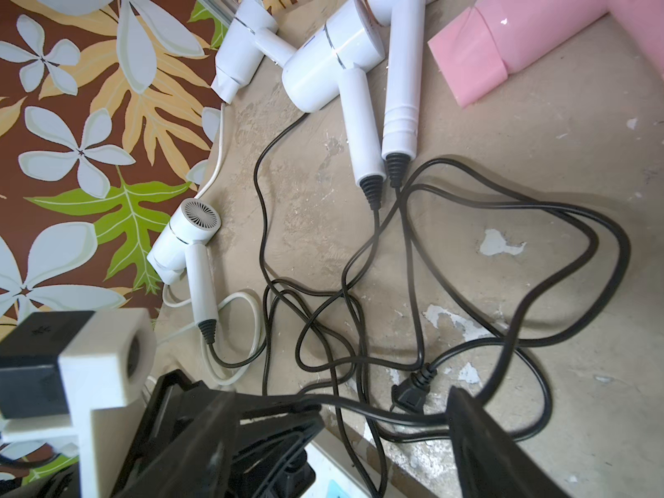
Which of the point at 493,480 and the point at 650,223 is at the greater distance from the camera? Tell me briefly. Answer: I'd go with the point at 650,223.
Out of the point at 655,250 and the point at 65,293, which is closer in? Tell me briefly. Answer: The point at 655,250 is nearer the lens.
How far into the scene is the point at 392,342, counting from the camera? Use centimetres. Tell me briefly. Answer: The camera is 25.9 cm from the point at 392,342.
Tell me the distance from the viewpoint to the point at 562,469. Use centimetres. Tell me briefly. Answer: The depth is 17.1 cm.
